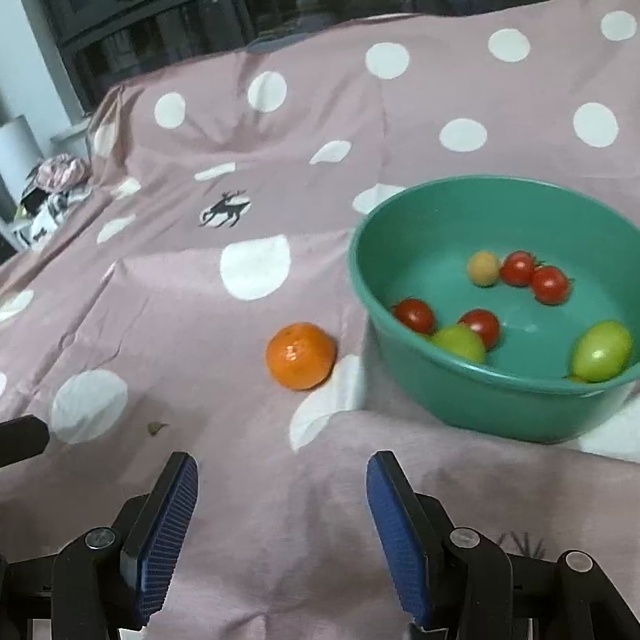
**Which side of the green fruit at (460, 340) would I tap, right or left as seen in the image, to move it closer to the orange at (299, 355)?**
Right.

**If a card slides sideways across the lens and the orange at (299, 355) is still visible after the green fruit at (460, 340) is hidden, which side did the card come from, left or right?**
Right.

